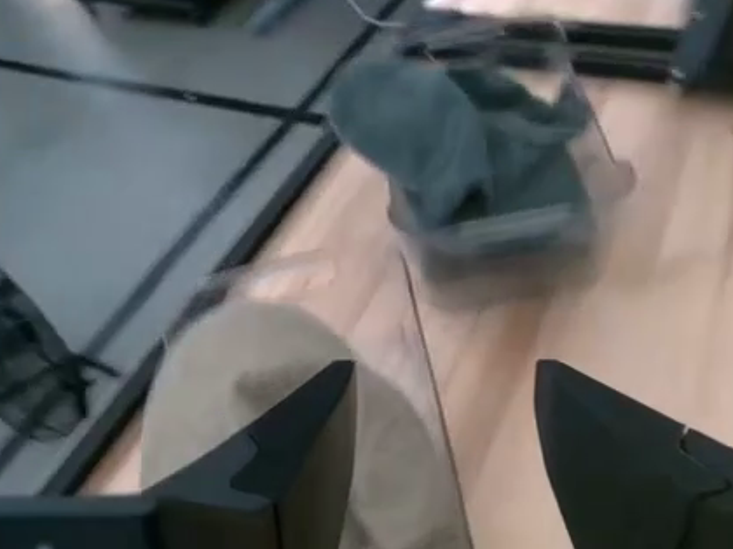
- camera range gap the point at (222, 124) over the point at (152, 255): 0.38 metres
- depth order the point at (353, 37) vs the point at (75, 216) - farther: the point at (353, 37)
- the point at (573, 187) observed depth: 0.41 metres
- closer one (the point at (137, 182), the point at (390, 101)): the point at (390, 101)
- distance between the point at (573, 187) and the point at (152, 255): 1.71 metres
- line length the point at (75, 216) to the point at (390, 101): 1.98 metres
